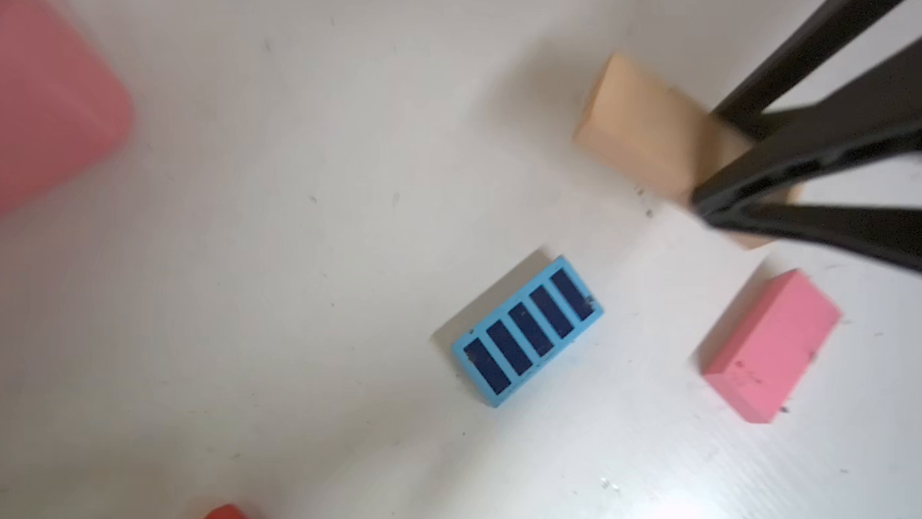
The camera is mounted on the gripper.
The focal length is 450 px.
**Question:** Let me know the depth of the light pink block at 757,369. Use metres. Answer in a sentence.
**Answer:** The distance from the camera to the light pink block at 757,369 is 0.182 m.

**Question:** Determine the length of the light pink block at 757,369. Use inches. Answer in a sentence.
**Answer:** Judging from the image, the light pink block at 757,369 is about 2.5 in long.

